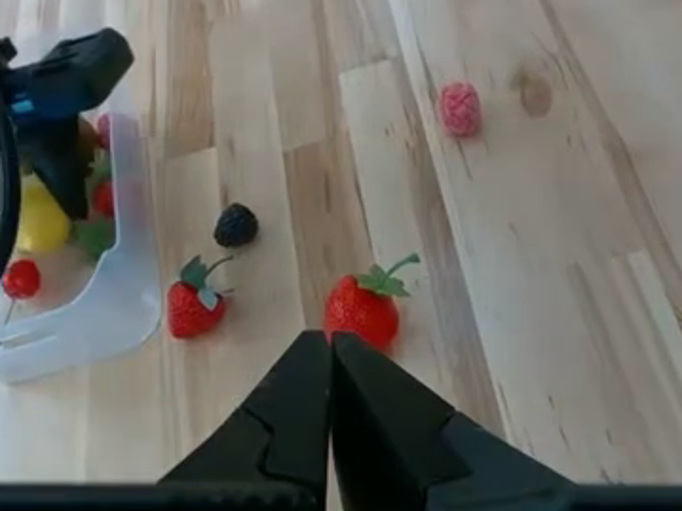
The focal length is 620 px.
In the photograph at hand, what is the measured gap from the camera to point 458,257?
13.12 inches

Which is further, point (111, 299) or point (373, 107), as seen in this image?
point (373, 107)

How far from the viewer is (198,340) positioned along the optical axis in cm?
34.2

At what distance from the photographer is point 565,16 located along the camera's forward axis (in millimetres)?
386

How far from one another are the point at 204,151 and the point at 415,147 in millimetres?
138

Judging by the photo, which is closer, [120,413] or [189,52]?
[120,413]

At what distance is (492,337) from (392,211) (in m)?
0.090

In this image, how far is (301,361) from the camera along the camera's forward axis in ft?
0.294

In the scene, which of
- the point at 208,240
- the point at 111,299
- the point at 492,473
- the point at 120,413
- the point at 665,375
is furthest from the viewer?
the point at 208,240

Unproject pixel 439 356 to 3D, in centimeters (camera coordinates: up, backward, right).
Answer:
(-5.0, -31.3, 4.8)

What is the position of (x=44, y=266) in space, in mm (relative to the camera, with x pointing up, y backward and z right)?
(-7, -383, -193)

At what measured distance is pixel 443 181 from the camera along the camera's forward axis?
0.355m

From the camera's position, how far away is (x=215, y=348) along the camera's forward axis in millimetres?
338

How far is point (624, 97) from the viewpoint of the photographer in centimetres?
35.3

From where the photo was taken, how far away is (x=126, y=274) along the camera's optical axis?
0.319 m

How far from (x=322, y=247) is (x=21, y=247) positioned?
19.6 centimetres

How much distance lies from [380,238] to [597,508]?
312mm
